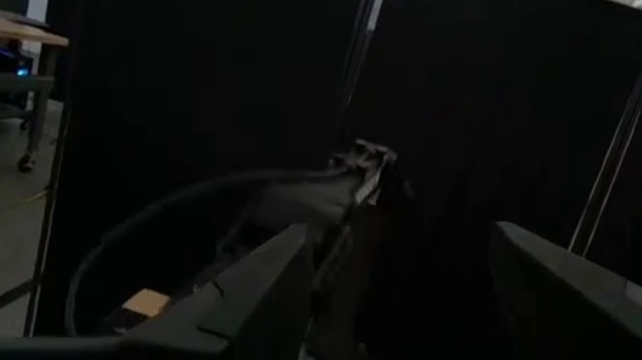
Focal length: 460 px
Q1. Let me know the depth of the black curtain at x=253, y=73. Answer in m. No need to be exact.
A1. 1.38 metres

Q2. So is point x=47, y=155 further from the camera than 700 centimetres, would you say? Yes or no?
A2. No

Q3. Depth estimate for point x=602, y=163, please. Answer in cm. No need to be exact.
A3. 128 centimetres

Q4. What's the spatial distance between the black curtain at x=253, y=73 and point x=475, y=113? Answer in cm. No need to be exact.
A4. 66 centimetres

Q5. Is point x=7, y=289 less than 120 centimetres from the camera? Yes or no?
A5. No

